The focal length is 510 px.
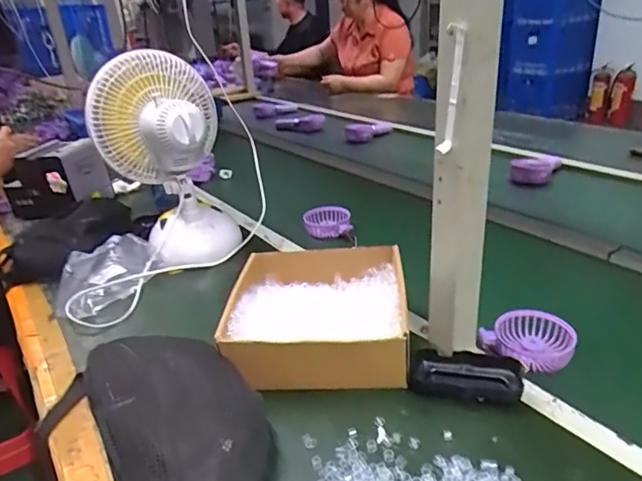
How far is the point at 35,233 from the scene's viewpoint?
2.852 feet

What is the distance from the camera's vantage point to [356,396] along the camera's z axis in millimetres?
531

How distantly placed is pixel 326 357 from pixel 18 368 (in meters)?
0.92

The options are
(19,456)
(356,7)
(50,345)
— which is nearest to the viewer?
(50,345)

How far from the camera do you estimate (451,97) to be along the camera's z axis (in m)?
0.48

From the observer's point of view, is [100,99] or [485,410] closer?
[485,410]

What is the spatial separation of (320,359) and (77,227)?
22.80 inches

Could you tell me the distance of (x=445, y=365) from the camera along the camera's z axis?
0.55m

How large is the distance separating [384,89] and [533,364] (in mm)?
1860

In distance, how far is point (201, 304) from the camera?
0.84m

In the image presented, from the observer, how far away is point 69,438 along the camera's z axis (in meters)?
0.52

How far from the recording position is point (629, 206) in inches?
42.72

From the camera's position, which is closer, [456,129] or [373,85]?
[456,129]

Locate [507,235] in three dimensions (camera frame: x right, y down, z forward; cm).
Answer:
(34.1, -0.9, 92.5)

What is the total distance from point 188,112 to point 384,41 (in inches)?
65.02

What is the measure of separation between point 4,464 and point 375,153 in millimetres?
1340

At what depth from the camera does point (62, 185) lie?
1.04m

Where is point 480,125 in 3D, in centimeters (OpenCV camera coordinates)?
(15.5, -11.2, 49.2)

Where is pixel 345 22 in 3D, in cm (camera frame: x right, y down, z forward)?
(11.4, -102.2, 237.0)

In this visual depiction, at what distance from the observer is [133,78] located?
2.693 feet

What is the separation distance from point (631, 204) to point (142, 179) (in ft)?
3.26

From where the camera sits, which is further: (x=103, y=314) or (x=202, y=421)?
(x=103, y=314)

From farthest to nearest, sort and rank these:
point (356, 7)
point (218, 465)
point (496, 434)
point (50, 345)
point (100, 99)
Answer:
1. point (356, 7)
2. point (100, 99)
3. point (50, 345)
4. point (496, 434)
5. point (218, 465)
